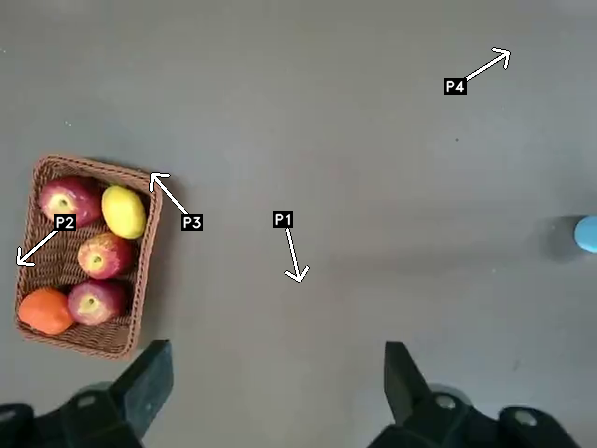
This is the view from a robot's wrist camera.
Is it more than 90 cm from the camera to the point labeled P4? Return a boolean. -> false
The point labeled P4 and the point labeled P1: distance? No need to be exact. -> ~49 cm
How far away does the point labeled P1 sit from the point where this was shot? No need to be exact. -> ~61 cm
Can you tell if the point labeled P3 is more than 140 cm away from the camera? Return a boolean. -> false
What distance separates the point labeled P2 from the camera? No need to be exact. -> ~61 cm
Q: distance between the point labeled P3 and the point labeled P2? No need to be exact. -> ~28 cm
